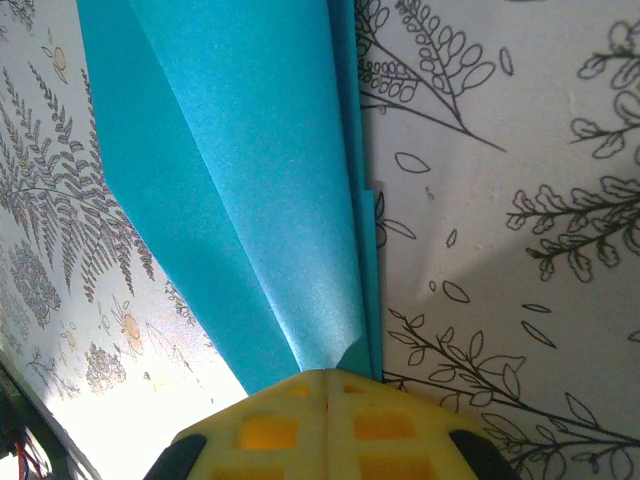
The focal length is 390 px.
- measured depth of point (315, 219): 0.08 metres
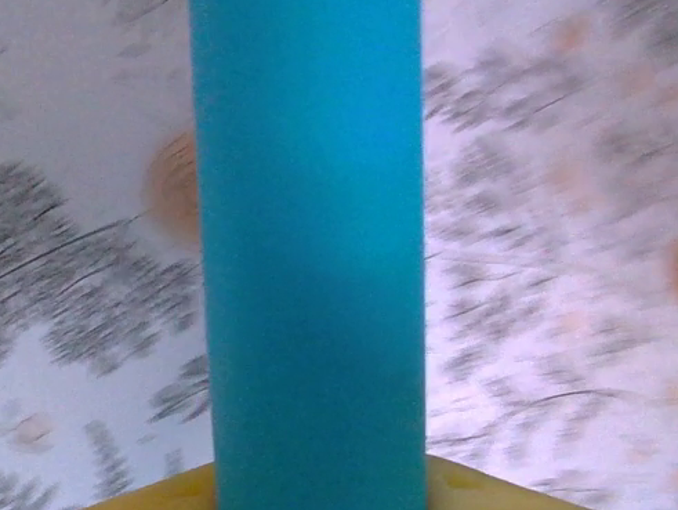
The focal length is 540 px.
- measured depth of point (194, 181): 0.18 metres
